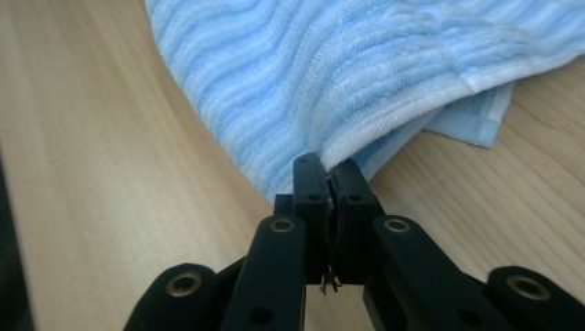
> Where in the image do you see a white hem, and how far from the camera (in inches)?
[375, 127], 4 inches
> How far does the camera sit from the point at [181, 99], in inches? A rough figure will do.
7
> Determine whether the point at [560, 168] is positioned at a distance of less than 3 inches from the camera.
nope
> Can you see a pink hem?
nope
